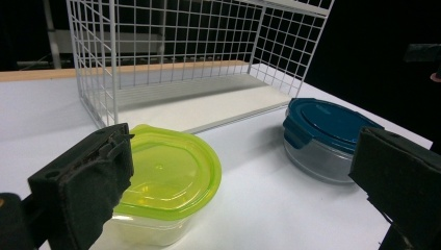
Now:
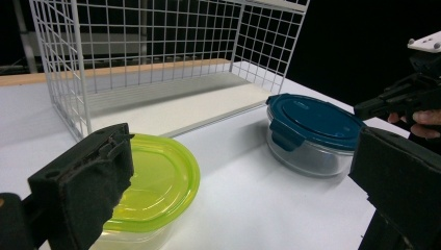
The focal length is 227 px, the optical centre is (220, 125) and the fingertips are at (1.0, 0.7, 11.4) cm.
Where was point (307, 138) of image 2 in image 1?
[325, 142]
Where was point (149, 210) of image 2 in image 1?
[173, 201]
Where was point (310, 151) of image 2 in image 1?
[328, 156]
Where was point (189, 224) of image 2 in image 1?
[208, 219]
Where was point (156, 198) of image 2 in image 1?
[179, 190]
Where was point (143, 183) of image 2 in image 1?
[165, 176]
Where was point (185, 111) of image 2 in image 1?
[205, 110]
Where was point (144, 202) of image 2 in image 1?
[167, 193]
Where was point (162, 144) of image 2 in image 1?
[185, 139]
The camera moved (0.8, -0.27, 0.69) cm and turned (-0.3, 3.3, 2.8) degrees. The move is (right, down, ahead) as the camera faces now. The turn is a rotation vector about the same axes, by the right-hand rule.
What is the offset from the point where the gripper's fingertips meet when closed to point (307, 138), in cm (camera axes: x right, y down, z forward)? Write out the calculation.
Match in image 1: (325, 142)
Lens distortion: small
Without the rotation = (325, 142) rotated by (0.3, -3.3, -2.8) degrees = (310, 136)
Shift in x = 310 - 307 = 3 px, too small to triangulate
Depth by eye ≈ 26.9 cm
Right of the camera = (x - centre x) × depth / focal length = (307 - 220) × 26.9 / 227 = 10.3 cm
Down from the camera = (y - centre y) × depth / focal length = (138 - 125) × 26.9 / 227 = 1.5 cm
Offset = (right, down, depth) - fingertips = (10.3, 1.5, 26.9) - (1.0, 0.7, 11.4) = (9.3, 0.8, 15.5) cm
Is that point where the fingertips would close? no
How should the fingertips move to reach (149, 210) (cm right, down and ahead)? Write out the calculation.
Match in image 1: (173, 201)
Lens distortion: small
Without the rotation = (173, 201) rotated by (0.3, -3.3, -2.8) degrees = (163, 203)
Shift in x = 163 - 149 = 14 px
Pixels from centre = 163 - 220 = -57 px
Depth = (focal length × move right - pixels from centre × move ahead) / shift = (227 × 0.8 - (-57) × 0.69) / 14 = (181.6 - (-39.33)) / 14 = 220.93 / 14 = 15.8 cm
Right of the camera = (x - centre x) × depth / focal length = (149 - 220) × 15.8 / 227 = -4.9 cm
Down from the camera = (y - centre y) × depth / focal length = (210 - 125) × 15.8 / 227 = 5.9 cm
Offset = (right, down, depth) - fingertips = (-4.9, 5.9, 15.8) - (1.0, 0.7, 11.4) = (-5.9, 5.2, 4.4) cm
Is that point where the fingertips would close? no
